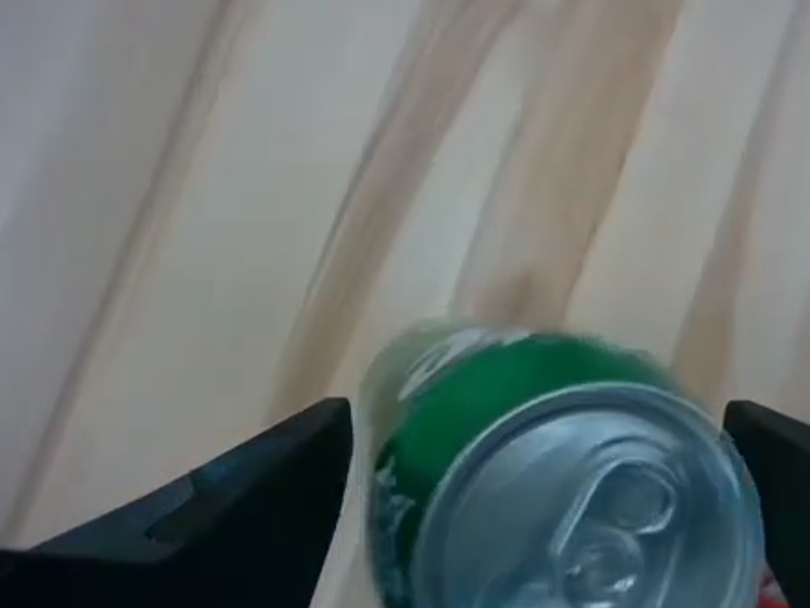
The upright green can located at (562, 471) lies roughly 2.9 cm from the fingertips.
